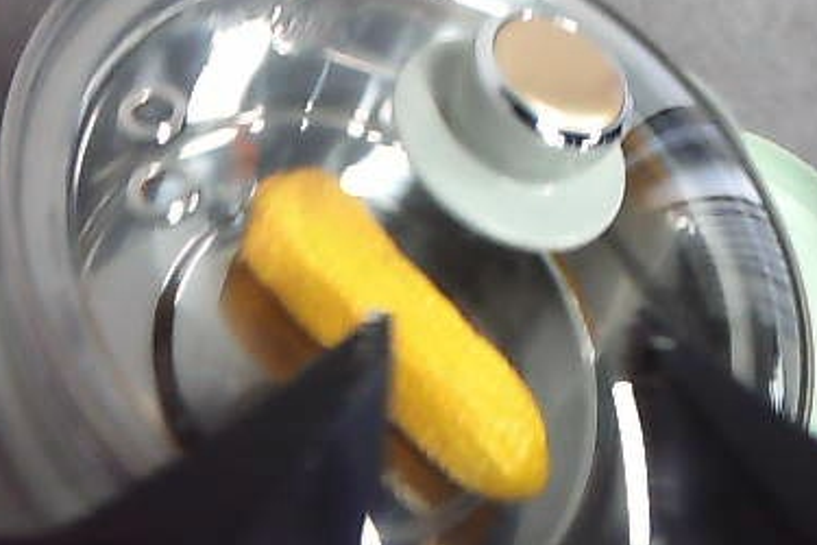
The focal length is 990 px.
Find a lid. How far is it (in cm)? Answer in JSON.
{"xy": [537, 186], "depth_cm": 25.6}
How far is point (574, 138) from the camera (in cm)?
24.3
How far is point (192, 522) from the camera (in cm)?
8.0
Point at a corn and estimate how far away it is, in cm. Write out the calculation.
Location: (314, 247)
Edge pixels: (260, 187), (539, 489)
Size in the image = sqrt((539 - 260)^2 + (489 - 187)^2) = 411 px
Physical size ≈ 13.6 cm
Distance = focal length * physical size / size in the image = 990 * 13.6 / 411 = 32.8 cm
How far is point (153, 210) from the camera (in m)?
0.310
